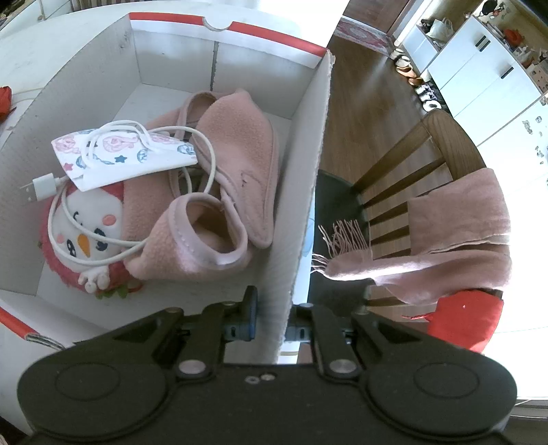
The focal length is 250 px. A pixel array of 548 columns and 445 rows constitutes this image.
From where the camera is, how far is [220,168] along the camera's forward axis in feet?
0.578

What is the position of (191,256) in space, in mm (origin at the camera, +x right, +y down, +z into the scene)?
(-36, 12, 106)

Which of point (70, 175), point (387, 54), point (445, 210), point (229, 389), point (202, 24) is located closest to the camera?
point (229, 389)

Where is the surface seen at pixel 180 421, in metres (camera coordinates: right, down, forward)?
(-0.018, 0.038, 0.036)

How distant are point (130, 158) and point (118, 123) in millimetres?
49

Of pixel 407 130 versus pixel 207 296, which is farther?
pixel 407 130

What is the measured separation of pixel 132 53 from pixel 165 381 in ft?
0.991

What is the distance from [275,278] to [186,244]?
51 mm

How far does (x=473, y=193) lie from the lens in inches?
13.04

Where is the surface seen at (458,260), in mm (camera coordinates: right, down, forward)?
(299, 52, 327)

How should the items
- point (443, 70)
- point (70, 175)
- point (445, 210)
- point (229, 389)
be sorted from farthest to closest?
point (443, 70)
point (445, 210)
point (70, 175)
point (229, 389)

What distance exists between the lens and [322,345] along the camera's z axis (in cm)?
6.5

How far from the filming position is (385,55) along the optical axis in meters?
1.897

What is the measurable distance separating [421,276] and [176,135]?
427mm

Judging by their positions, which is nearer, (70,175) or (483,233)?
(70,175)

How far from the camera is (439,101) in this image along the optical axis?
1663 millimetres

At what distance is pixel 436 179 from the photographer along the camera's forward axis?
1.265 metres

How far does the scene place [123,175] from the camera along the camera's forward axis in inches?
5.17

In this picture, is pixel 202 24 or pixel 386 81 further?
pixel 386 81

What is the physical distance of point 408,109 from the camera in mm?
1640

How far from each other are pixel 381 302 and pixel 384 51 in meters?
2.511

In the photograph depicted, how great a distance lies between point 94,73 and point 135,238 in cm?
17.3

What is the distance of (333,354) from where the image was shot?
61 mm
